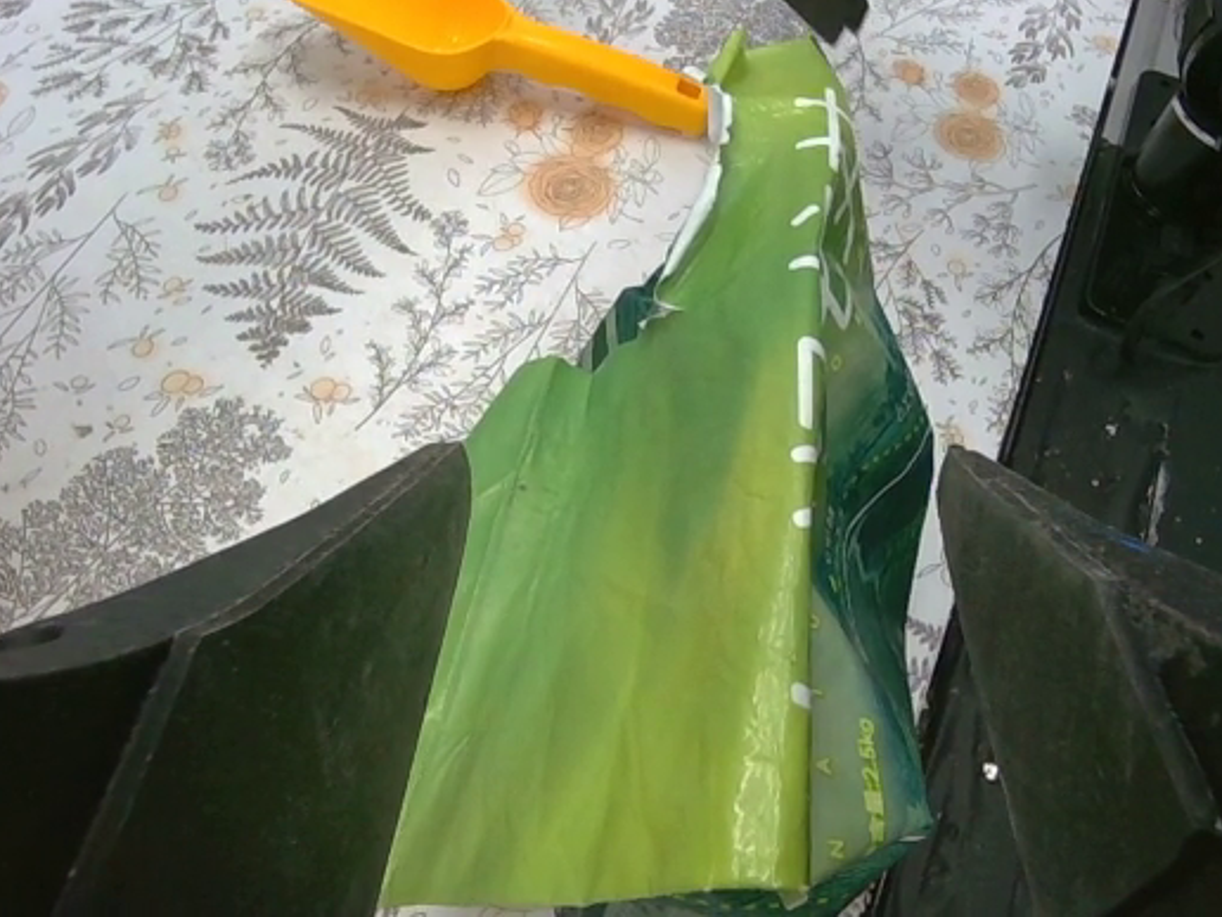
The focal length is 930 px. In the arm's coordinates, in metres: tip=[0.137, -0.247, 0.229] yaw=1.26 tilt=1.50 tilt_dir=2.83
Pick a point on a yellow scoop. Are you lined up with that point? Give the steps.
Yellow scoop: pixel (434, 27)
Where the gripper would land if lowered straight down: (691, 531)
Error right in the image ≈ -0.124 m
Error up in the image ≈ 0.327 m
Image right, in the arm's axes = (cos(yaw), sin(yaw)) = (cos(1.26), sin(1.26)) = (0.306, 0.952)
Image up, in the arm's axes = (-sin(yaw), cos(yaw)) = (-0.952, 0.306)
Move = error right * image right + error up * image up = -0.124 * (0.306, 0.952) + 0.327 * (-0.952, 0.306) = (-0.349, -0.018) m
New position = tip + move = (0.137, -0.247) + (-0.349, -0.018) = (-0.212, -0.265) m
Distance to move = sqrt((-0.349)^2 + (-0.018)^2) = 0.349 m
Lined up (within 0.02 m)? 0.349 >= 0.02, so no
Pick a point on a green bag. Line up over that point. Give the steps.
Green bag: pixel (671, 702)
Where the gripper would land if lowered straight down: (691, 531)
Error right in the image ≈ -0.002 m
Error up in the image ≈ -0.029 m
Image right, in the arm's axes = (cos(yaw), sin(yaw)) = (cos(1.26), sin(1.26)) = (0.306, 0.952)
Image up, in the arm's axes = (-sin(yaw), cos(yaw)) = (-0.952, 0.306)
Move = error right * image right + error up * image up = -0.002 * (0.306, 0.952) + (-0.029) * (-0.952, 0.306) = (0.027, -0.011) m
New position = tip + move = (0.137, -0.247) + (0.027, -0.011) = (0.164, -0.258) m
Distance to move = sqrt(0.027^2 + (-0.011)^2) = 0.029 m
Lined up to begin with (within 0.02 m)? 0.029 >= 0.02, so no
